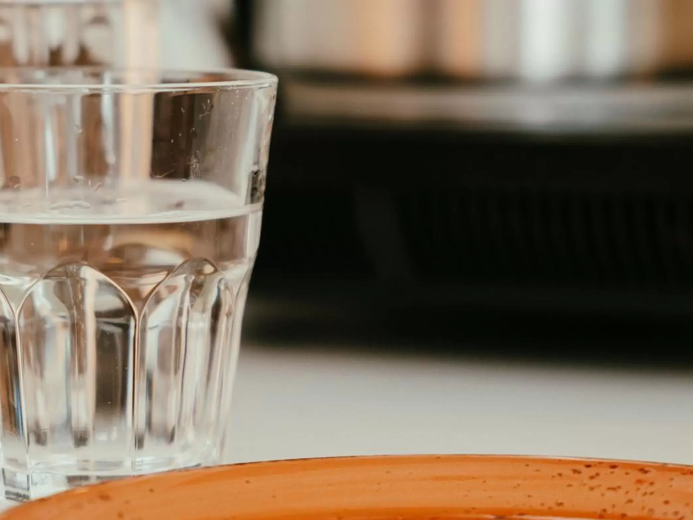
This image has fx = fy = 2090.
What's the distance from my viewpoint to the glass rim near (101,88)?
Roughly 492 mm.
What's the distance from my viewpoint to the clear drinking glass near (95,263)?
Roughly 508 mm.
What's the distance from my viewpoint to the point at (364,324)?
Roughly 738 mm.
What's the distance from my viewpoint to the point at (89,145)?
Roughly 508 mm.
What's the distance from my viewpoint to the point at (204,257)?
Roughly 513 mm.
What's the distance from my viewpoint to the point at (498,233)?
Roughly 636 mm.
